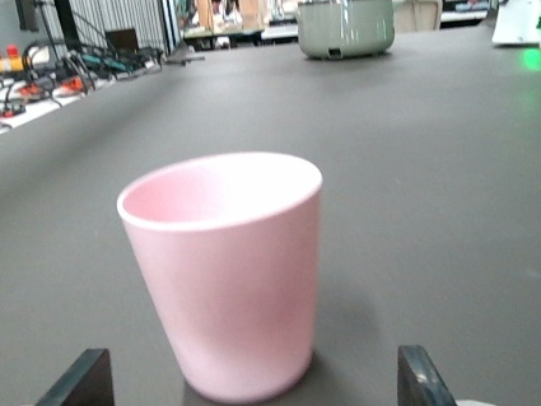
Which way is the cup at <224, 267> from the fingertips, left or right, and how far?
10 mm left
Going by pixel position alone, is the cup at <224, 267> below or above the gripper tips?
above
